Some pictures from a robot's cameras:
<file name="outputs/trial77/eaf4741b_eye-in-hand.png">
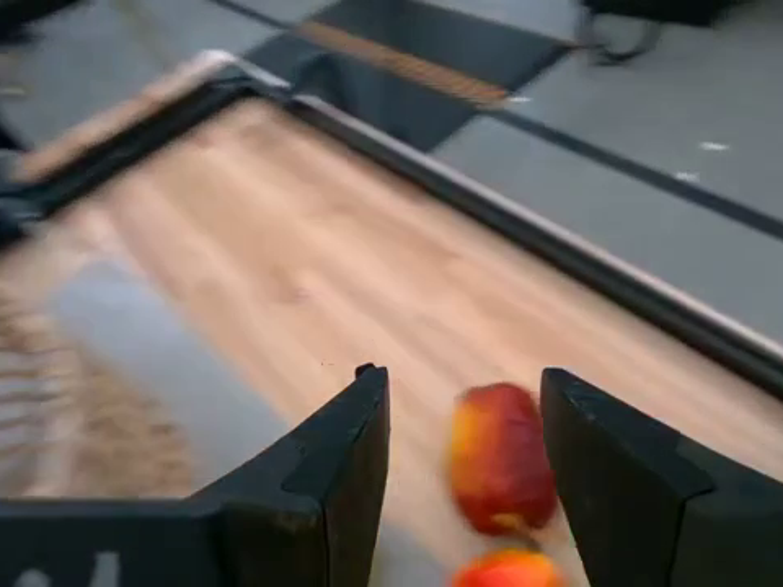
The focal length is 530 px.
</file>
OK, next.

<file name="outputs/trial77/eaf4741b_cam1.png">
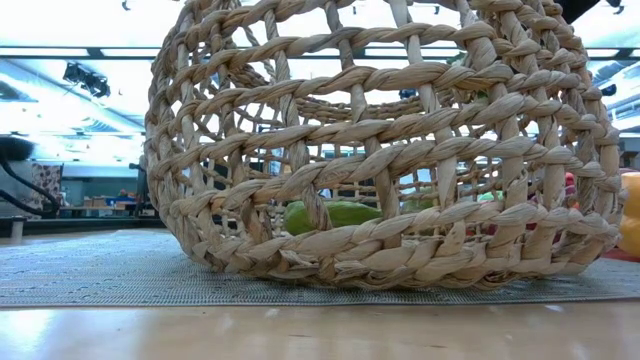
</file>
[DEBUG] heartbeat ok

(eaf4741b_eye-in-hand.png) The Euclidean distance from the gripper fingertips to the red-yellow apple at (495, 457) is 7.5 inches.
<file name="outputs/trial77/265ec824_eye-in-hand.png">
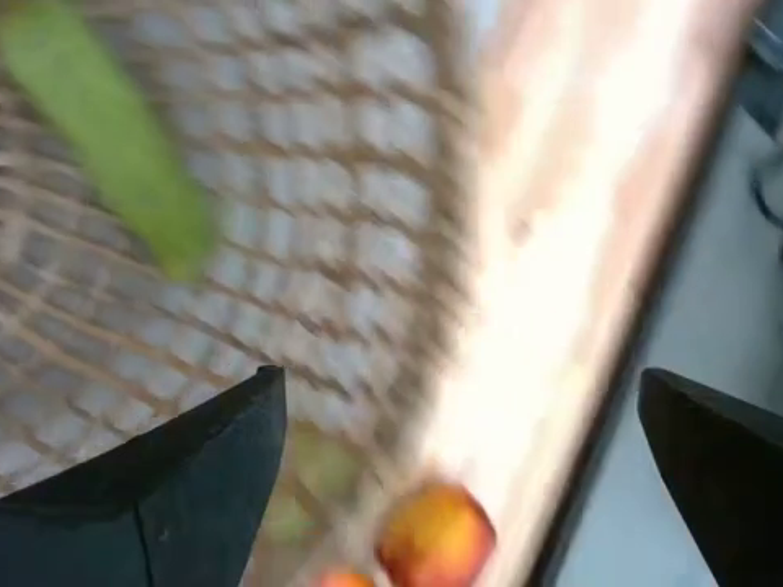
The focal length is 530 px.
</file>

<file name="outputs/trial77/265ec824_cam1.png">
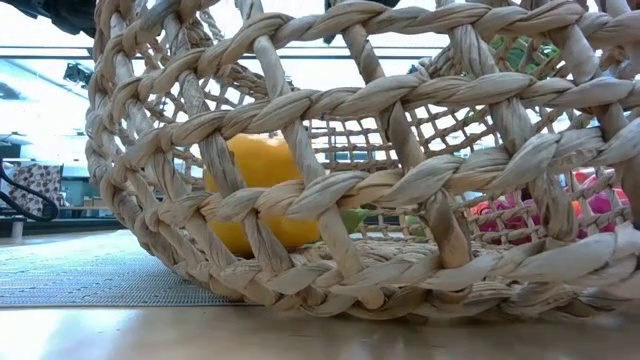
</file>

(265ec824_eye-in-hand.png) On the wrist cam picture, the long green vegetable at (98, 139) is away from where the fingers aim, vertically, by 1.6 inches up.
